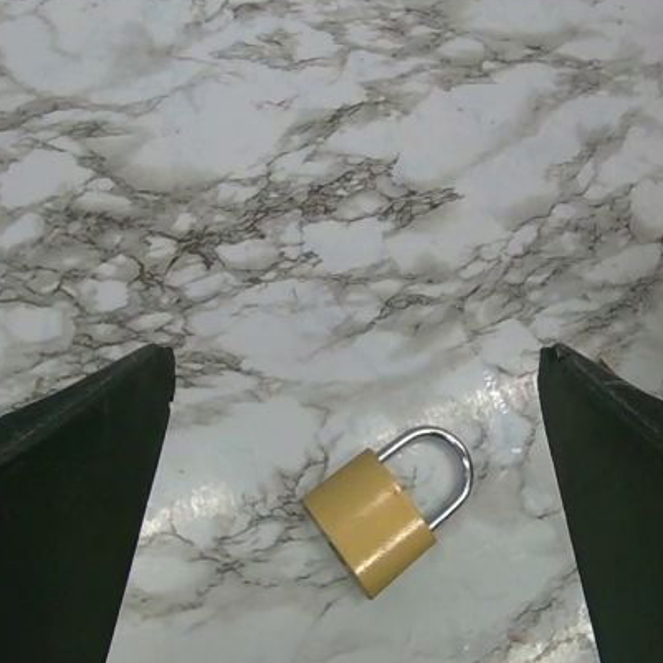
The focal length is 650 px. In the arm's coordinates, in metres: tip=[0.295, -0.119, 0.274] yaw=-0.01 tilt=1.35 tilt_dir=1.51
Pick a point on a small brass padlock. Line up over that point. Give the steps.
Small brass padlock: pixel (361, 508)
Where the gripper would land: (278, 506)
Error right in the picture ≈ 0.045 m
Error up in the picture ≈ -0.003 m
Picture right, in the arm's axes = (cos(yaw), sin(yaw)) = (cos(-0.01), sin(-0.01)) = (1.000, -0.010)
Picture up, in the arm's axes = (-sin(yaw), cos(yaw)) = (0.010, 1.000)
Move = error right × picture right + error up × picture up = 0.045 × (1.000, -0.010) + (-0.003) × (0.010, 1.000) = (0.045, -0.003) m
Target = tip + move = (0.295, -0.119) + (0.045, -0.003) = (0.340, -0.122) m
Length of the move = √(0.045² + (-0.003)²) = 0.045 m
Lined up already (within 0.02 m)? 0.045 ≥ 0.02, so no
